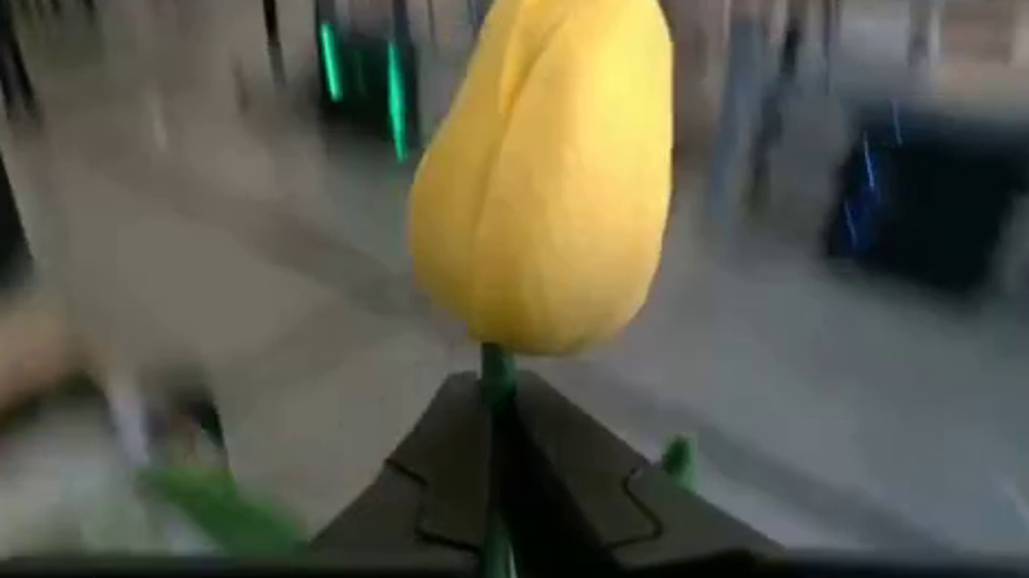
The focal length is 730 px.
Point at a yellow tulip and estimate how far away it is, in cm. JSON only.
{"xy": [538, 198], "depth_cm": 8.5}
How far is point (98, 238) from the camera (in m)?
2.704
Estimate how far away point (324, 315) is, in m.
2.207
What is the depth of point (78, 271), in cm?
248.0
